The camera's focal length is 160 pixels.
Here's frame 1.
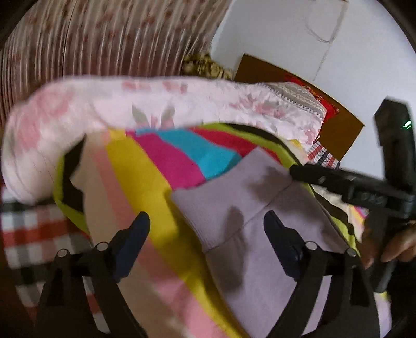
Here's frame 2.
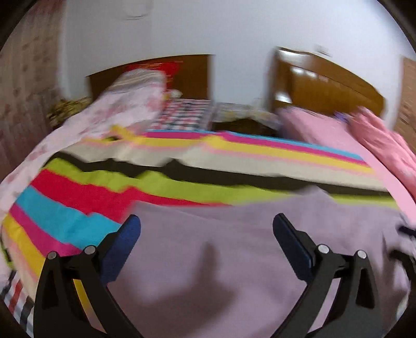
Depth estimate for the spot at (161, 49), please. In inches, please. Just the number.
46.4
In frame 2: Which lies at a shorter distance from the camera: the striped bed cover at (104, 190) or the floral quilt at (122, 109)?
striped bed cover
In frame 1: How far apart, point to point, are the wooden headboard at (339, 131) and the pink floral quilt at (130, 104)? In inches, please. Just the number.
62.3
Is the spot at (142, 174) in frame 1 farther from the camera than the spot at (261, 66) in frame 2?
No
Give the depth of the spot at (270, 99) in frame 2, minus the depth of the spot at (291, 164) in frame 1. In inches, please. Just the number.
46.4
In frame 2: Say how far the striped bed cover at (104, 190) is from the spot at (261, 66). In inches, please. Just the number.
62.8
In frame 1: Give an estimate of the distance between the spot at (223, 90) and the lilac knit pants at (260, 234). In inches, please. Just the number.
38.7
